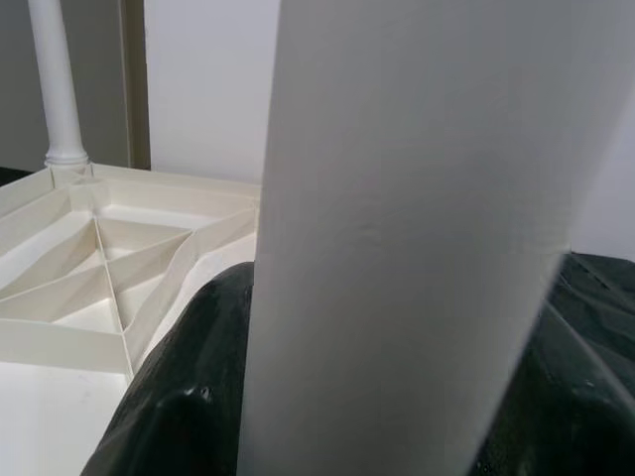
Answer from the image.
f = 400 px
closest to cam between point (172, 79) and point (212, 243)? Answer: point (212, 243)
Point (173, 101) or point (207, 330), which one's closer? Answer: point (207, 330)
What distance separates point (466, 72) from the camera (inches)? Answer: 2.1
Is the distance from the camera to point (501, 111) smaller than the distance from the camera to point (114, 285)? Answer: yes
